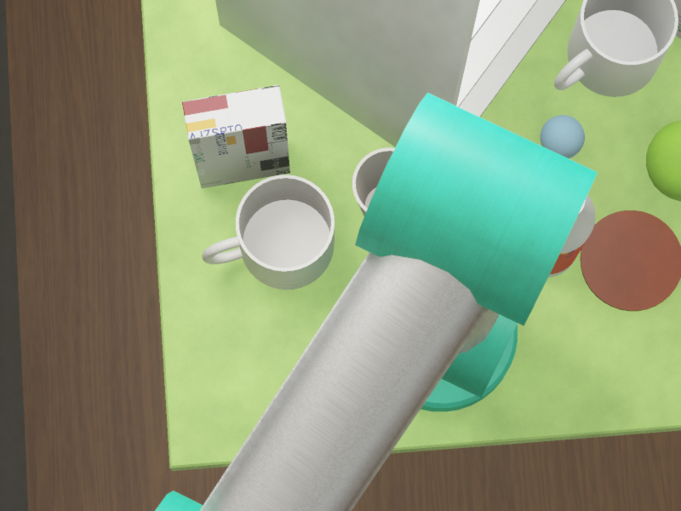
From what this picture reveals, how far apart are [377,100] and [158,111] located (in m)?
0.238

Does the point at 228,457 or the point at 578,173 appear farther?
the point at 228,457

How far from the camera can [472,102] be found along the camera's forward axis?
1.851 m

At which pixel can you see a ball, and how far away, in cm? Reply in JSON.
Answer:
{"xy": [563, 135], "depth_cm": 180.9}

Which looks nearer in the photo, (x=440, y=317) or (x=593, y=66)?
(x=440, y=317)

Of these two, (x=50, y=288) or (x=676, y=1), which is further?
(x=50, y=288)

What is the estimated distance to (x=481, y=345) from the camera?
1634 millimetres

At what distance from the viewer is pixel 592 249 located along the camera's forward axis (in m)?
1.825

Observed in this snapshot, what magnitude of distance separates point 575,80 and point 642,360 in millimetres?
277

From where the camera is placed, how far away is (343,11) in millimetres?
1580

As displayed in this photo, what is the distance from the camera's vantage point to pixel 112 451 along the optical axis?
8.076ft

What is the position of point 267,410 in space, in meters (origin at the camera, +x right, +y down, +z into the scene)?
(-0.048, 0.102, 1.253)

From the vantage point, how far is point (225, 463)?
1785 millimetres

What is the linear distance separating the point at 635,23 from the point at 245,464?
810 mm

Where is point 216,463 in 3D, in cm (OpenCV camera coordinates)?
(-11.6, 19.6, 178.5)

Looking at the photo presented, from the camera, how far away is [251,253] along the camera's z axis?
1.822 meters

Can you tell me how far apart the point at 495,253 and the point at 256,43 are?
2.410 feet

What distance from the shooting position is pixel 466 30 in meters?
1.427

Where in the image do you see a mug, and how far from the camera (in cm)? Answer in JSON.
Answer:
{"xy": [281, 233], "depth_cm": 182.7}
